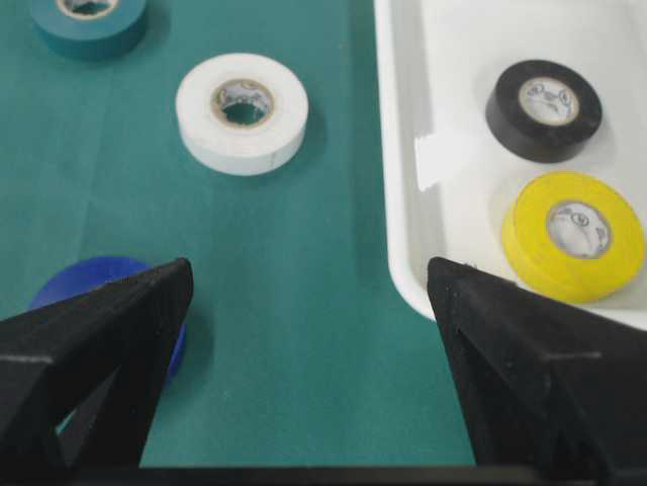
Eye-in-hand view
In three-dimensional space, how far apart are the spot at (133, 22) and the spot at (371, 187), in cm? Answer: It's about 17.6 cm.
What's the camera depth reading for the spot at (268, 333), in cm? Answer: Roughly 33.3 cm.
For this image, determine the depth of the spot at (582, 260). [cm] Answer: Maybe 34.7 cm.
